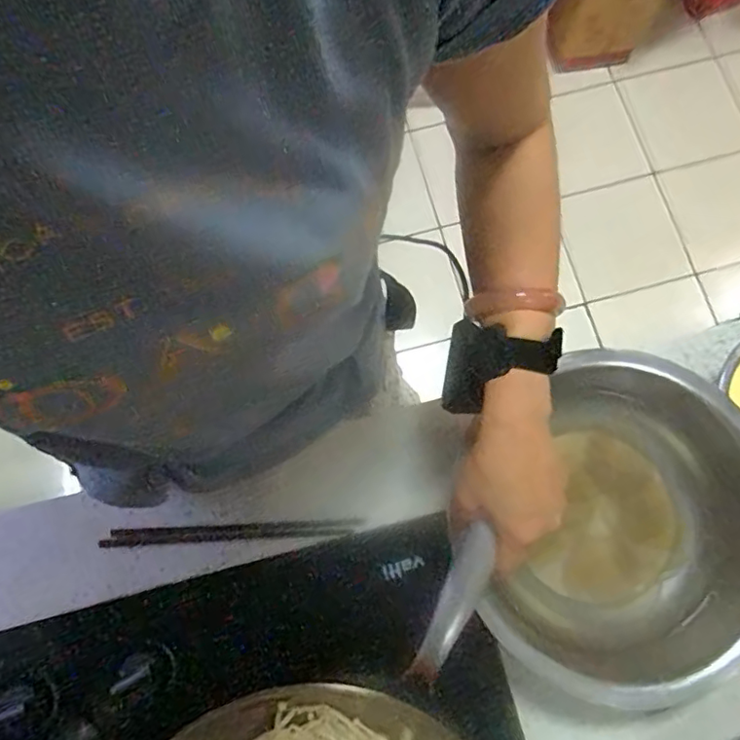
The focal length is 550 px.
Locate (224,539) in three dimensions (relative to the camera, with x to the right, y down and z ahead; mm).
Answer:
(-141, 164, 534)

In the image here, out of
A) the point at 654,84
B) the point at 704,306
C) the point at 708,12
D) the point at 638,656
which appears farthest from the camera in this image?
the point at 654,84

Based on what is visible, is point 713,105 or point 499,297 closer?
point 499,297

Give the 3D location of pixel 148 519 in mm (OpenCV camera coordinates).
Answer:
(-217, 146, 541)

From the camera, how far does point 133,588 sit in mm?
521

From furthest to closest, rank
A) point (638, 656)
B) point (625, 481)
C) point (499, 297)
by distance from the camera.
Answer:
1. point (625, 481)
2. point (638, 656)
3. point (499, 297)

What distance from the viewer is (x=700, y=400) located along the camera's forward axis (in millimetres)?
490

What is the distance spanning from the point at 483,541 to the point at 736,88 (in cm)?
172.1

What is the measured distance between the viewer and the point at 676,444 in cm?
50.7

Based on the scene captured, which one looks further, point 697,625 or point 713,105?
point 713,105

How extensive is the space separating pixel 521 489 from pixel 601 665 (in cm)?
20.3

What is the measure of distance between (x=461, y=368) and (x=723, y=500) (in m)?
0.280

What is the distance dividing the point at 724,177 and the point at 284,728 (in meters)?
1.775

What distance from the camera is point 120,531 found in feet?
1.756

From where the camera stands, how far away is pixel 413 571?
52.1 cm

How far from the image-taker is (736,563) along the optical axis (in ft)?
1.558

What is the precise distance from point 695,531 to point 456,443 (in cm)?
22.6

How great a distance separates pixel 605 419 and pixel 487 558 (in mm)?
214

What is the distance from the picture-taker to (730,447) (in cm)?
48.3

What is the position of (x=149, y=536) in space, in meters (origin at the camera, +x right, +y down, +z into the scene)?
(-0.214, 0.161, 0.537)

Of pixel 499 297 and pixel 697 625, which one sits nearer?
pixel 499 297

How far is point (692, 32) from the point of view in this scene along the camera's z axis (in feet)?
5.064

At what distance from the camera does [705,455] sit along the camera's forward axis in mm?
494
